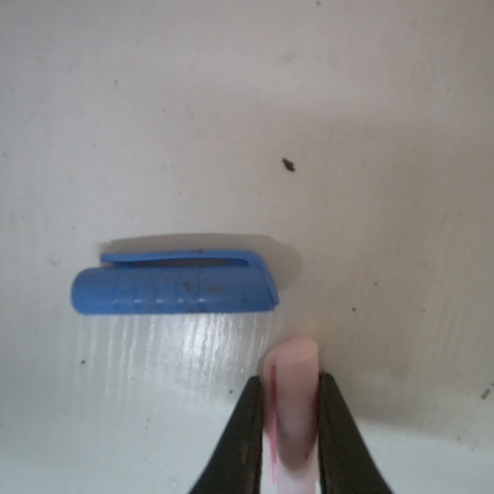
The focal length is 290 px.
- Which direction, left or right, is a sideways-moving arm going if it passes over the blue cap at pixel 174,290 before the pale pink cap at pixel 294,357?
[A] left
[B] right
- B
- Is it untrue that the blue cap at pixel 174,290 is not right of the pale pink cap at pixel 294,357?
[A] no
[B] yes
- A
